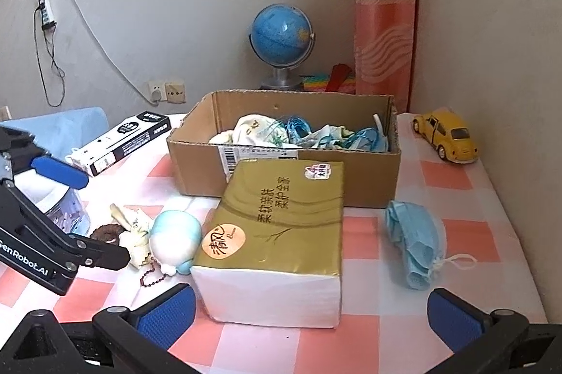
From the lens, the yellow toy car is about 0.42 meters away.
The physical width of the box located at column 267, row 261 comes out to 0.09 meters.
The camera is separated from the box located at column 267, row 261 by 0.22 meters.
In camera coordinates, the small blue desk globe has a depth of 1.03 meters.
